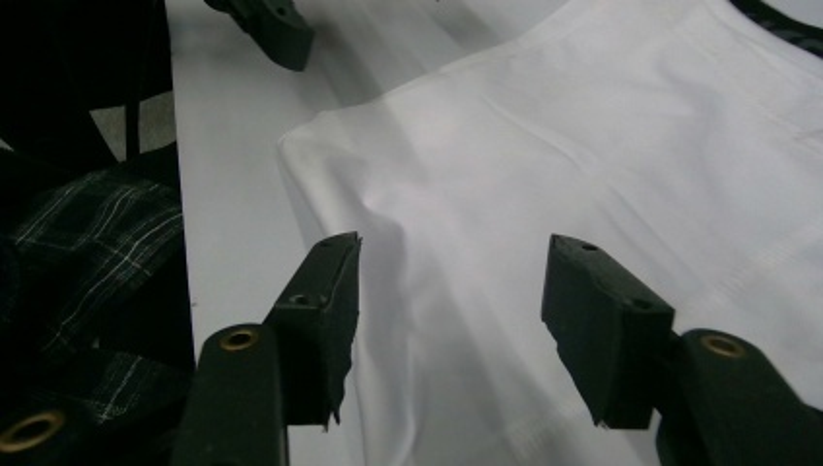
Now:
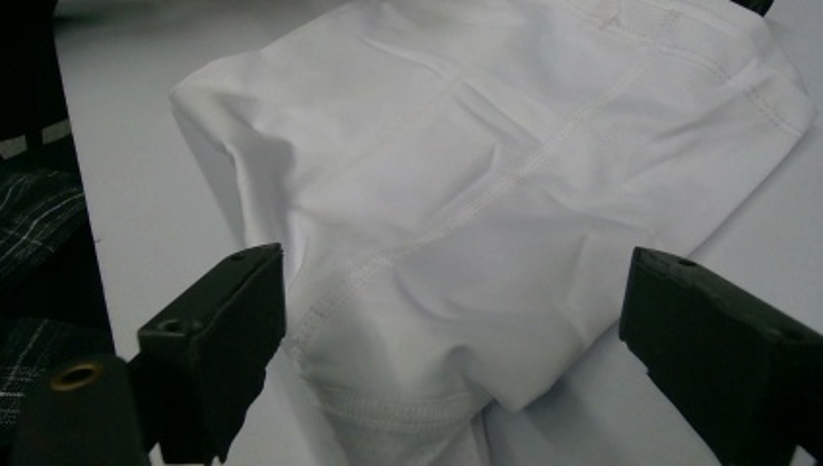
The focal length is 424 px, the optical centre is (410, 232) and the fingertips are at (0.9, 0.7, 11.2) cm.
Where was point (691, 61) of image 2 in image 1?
out of view
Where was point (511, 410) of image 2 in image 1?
out of view
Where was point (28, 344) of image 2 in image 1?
[122, 381]
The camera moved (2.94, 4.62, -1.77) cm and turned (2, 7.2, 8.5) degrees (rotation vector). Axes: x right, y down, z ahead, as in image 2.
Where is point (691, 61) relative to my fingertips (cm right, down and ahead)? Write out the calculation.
Match in image 1: out of view, so can't triangulate
Estimated depth ≈ 18.5 cm
Right of the camera ≈ 12.4 cm
Down from the camera ≈ -7.6 cm
From the fingertips = (right, down, depth) - fingertips = (12.4, -7.6, 18.5) - (0.9, 0.7, 11.2) = (11.5, -8.3, 7.3) cm
Is that point where the fingertips would close? no
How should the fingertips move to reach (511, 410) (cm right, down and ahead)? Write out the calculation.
Match in image 1: out of view, so can't triangulate
Estimated depth ≈ 11.7 cm
Right of the camera = (x - centre x) · depth / focal length = (511 - 410) · 11.7 / 424 = 2.8 cm
Down from the camera = (y - centre y) · depth / focal length = (410 - 232) · 11.7 / 424 = 4.9 cm
From the fingertips = (right, down, depth) - fingertips = (2.8, 4.9, 11.7) - (0.9, 0.7, 11.2) = (1.9, 4.2, 0.5) cm
Is that point where the fingertips would close? no
